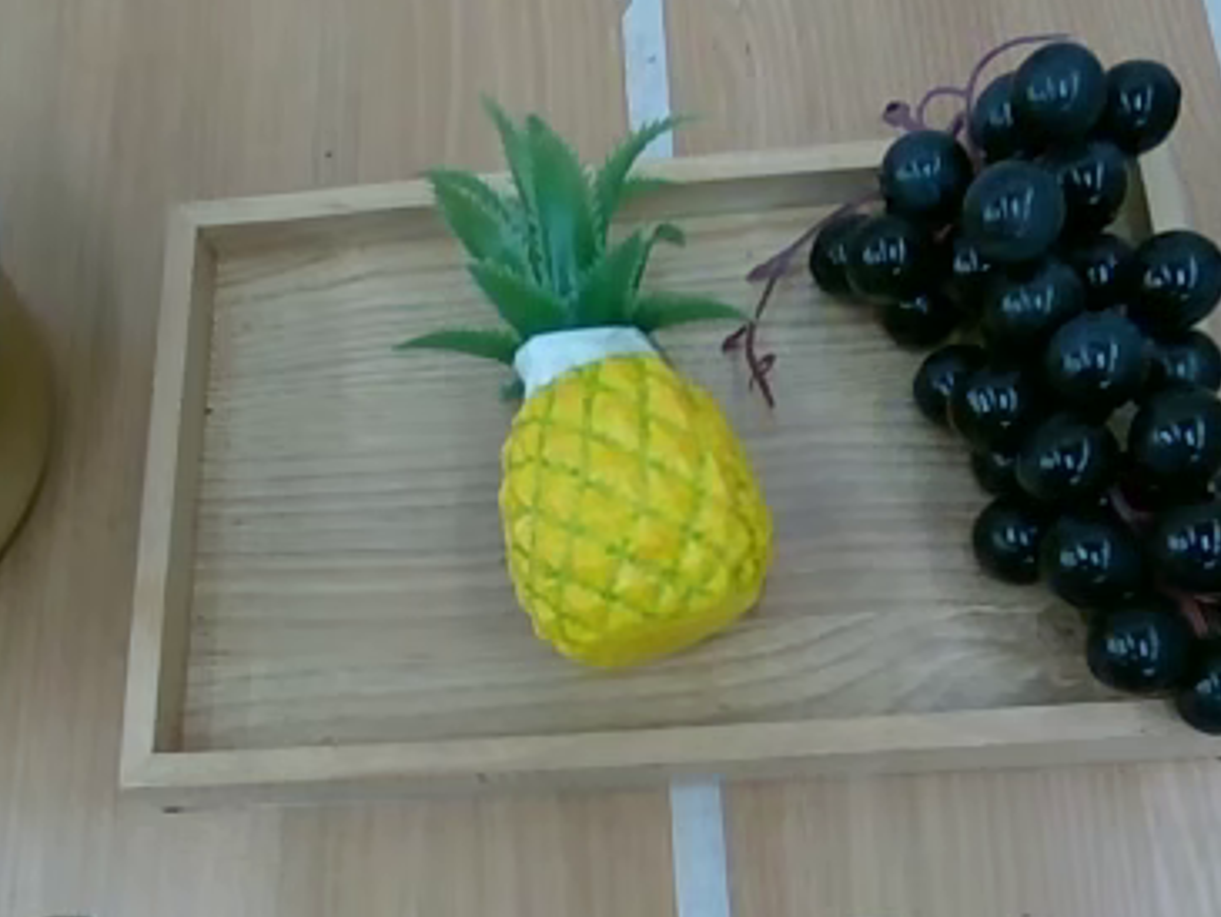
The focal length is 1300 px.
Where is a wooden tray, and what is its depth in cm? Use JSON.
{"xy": [332, 644], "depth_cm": 32.3}
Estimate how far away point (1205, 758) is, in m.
0.30
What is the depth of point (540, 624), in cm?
28.0
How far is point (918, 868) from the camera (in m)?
0.30
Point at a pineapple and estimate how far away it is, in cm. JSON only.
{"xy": [630, 503], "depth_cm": 26.3}
